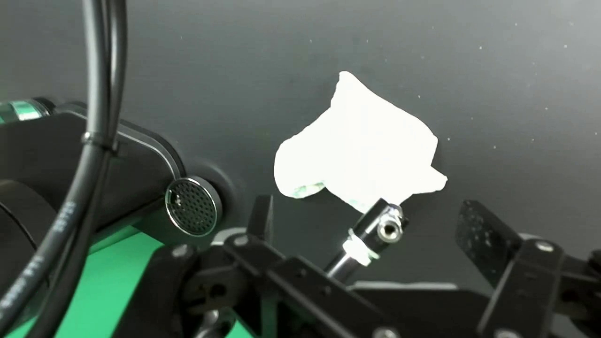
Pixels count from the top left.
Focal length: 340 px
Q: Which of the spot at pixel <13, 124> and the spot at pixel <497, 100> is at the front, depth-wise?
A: spot at pixel <497, 100>
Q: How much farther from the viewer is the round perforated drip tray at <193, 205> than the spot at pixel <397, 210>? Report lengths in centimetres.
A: 23.1
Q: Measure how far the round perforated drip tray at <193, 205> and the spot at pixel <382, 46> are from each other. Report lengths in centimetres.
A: 33.3
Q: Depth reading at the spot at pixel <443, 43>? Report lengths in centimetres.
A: 35.4
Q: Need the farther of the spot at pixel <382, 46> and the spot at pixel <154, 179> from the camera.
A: spot at pixel <154, 179>
